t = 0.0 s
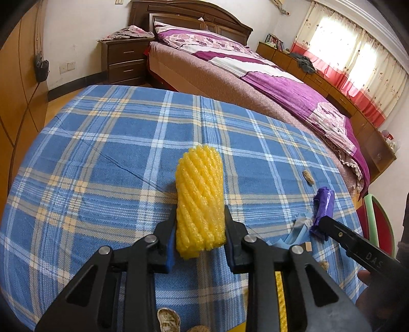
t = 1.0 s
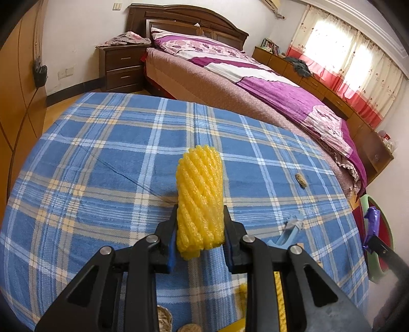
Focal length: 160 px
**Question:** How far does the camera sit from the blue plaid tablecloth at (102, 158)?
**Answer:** 14.9 centimeters

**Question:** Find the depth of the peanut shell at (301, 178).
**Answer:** 21.7 centimeters

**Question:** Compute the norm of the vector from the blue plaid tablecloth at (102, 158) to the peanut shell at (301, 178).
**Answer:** 28.0 centimeters

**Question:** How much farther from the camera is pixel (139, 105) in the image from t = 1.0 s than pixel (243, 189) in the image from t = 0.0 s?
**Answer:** 6.8 centimeters

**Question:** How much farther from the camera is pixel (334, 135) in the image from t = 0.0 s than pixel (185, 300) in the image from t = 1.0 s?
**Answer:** 44.7 centimeters

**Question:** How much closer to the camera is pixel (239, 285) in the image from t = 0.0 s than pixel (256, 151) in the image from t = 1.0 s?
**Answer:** 13.3 centimeters

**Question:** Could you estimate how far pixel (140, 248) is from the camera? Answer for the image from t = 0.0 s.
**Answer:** 6.6 centimeters

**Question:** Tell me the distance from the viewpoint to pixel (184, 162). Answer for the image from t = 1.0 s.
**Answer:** 11.2 centimeters

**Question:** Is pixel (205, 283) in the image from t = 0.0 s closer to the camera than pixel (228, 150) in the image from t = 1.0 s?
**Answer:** yes

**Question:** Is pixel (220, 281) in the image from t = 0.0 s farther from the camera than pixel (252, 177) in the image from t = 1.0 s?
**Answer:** no

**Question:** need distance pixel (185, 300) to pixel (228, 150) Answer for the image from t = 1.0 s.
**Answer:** 18.4 centimeters

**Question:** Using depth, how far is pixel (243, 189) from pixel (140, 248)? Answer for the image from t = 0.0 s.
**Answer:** 12.3 centimeters

